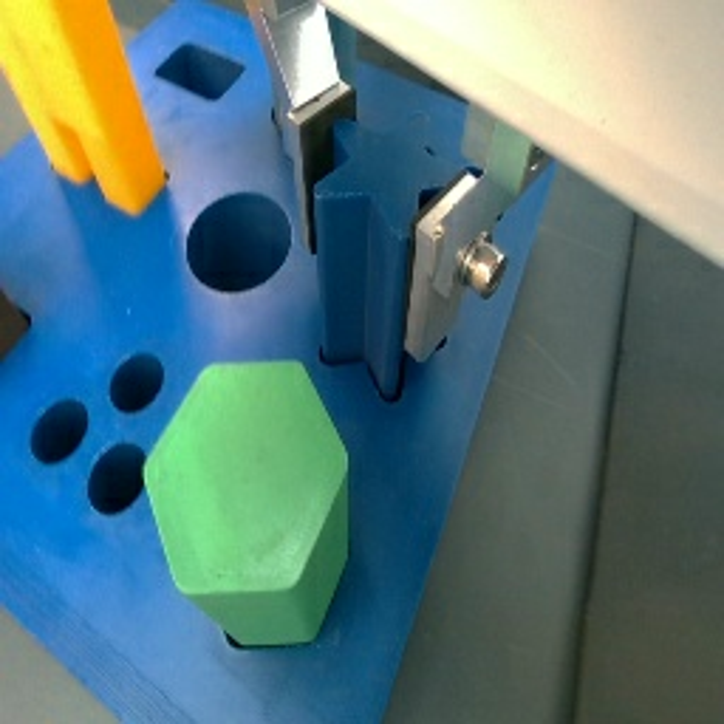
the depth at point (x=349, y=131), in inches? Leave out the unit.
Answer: 5.2
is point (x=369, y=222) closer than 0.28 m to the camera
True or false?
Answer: True
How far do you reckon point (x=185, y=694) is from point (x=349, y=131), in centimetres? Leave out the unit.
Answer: 12.5
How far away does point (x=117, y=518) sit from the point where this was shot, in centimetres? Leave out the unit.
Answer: 13.3
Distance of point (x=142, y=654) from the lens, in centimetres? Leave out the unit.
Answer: 11.7
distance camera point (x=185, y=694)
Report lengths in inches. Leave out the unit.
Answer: 4.5
